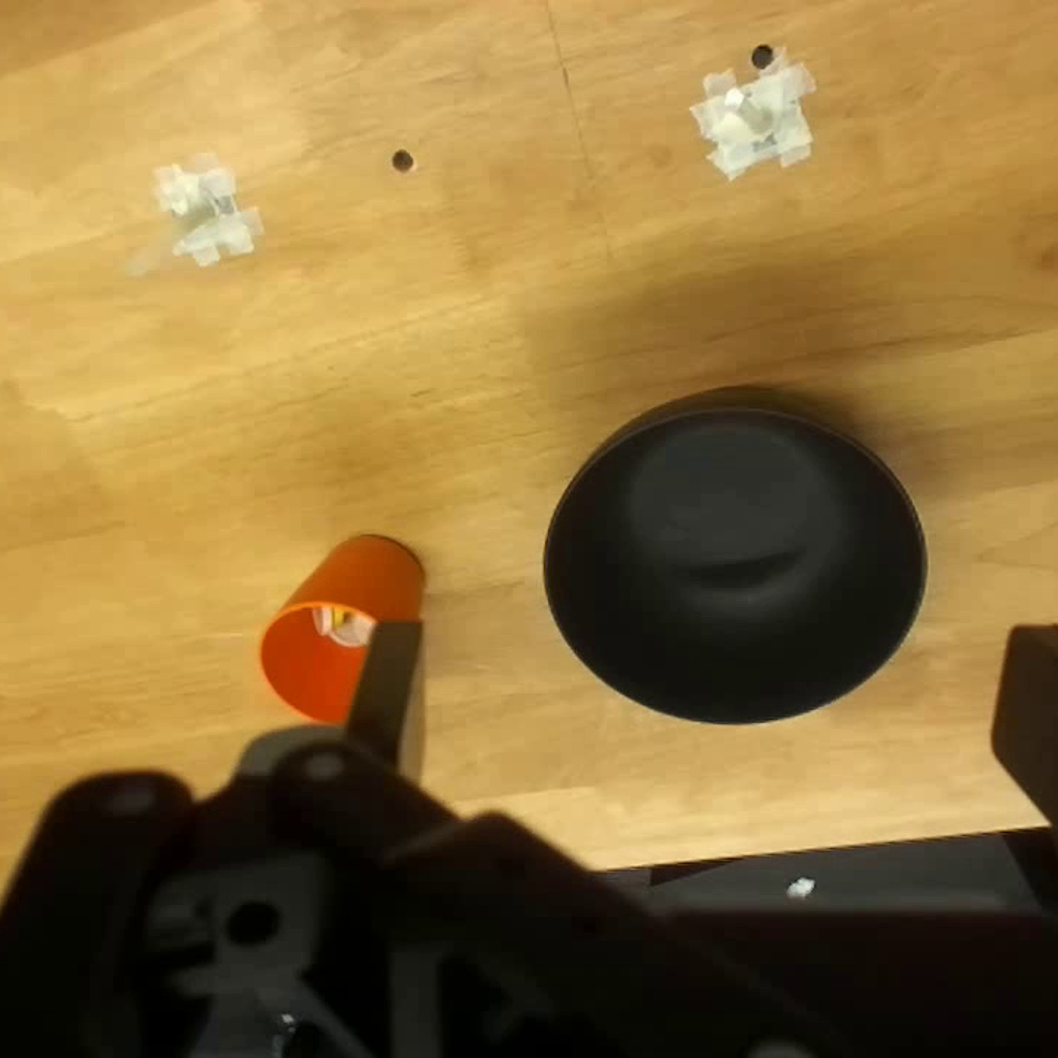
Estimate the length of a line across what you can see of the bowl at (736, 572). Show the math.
Physical span ≈ 17.1 cm
Edge pixels: (579, 469), (889, 658)
Apparent span = √((889 - 579)² + (658 - 469)²) = 363 px
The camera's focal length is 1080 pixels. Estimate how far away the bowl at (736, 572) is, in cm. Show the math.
Depth = focal length × physical span / apparent span = 1080 × 17.1 / 363 = 50.9 cm
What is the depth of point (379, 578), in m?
0.547
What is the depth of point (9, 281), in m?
0.544
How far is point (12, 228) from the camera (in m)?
0.530
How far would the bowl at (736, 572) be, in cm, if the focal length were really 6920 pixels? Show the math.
Depth = focal length × physical span / apparent span = 6920 × 17.1 / 363 = 326.0 cm
